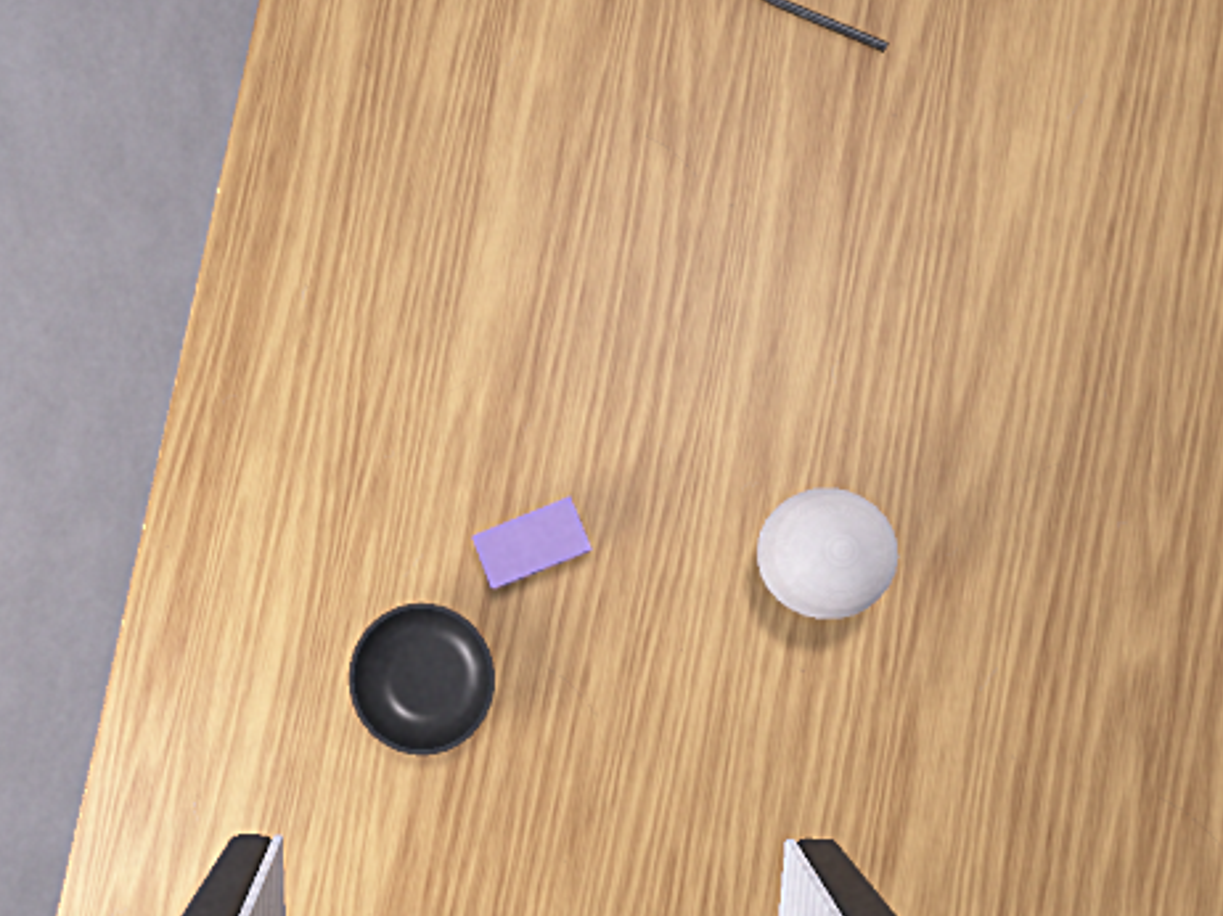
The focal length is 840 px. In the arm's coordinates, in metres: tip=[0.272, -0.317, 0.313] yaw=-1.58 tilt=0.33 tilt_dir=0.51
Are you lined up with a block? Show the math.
Block: at (530, 544)
Going straight down, the gripper lands at: (592, 700)
Offset right in the image ≈ -0.032 m
Offset up in the image ≈ 0.081 m
Image right, in the arm's axes = (cos(yaw), sin(yaw)) = (cos(-1.58), sin(-1.58)) = (-0.009, -1.000)
Image up, in the arm's axes = (-sin(yaw), cos(yaw)) = (1.000, -0.009)
Move = offset right × image right + offset up × image up = -0.032 × (-0.009, -1.000) + 0.081 × (1.000, -0.009) = (0.081, 0.031) m
Target = tip + move = (0.272, -0.317) + (0.081, 0.031) = (0.353, -0.286) m
Distance to move = √(0.081² + 0.031²) = 0.087 m
Lined up (within 0.02 m)? 0.087 ≥ 0.02, so no
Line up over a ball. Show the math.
Ball: at (827, 554)
Going straight down, the gripper lands at: (592, 700)
Offset right in the image ≈ 0.105 m
Offset up in the image ≈ 0.074 m
Image right, in the arm's axes = (cos(yaw), sin(yaw)) = (cos(-1.58), sin(-1.58)) = (-0.009, -1.000)
Image up, in the arm's axes = (-sin(yaw), cos(yaw)) = (1.000, -0.009)
Move = offset right × image right + offset up × image up = 0.105 × (-0.009, -1.000) + 0.074 × (1.000, -0.009) = (0.073, -0.106) m
Target = tip + move = (0.272, -0.317) + (0.073, -0.106) = (0.345, -0.423) m
Distance to move = √(0.073² + (-0.106)²) = 0.129 m
Lined up before the move (within 0.02 m)? 0.129 ≥ 0.02, so no
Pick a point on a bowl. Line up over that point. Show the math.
Bowl: at (422, 679)
Going straight down, the gripper lands at: (592, 700)
Offset right in the image ≈ -0.091 m
Offset up in the image ≈ 0.009 m
Image right, in the arm's axes = (cos(yaw), sin(yaw)) = (cos(-1.58), sin(-1.58)) = (-0.009, -1.000)
Image up, in the arm's axes = (-sin(yaw), cos(yaw)) = (1.000, -0.009)
Move = offset right × image right + offset up × image up = -0.091 × (-0.009, -1.000) + 0.009 × (1.000, -0.009) = (0.010, 0.091) m
Target = tip + move = (0.272, -0.317) + (0.010, 0.091) = (0.282, -0.226) m
Distance to move = √(0.010² + 0.091²) = 0.092 m
Lined up before the move (within 0.02 m)? 0.092 ≥ 0.02, so no
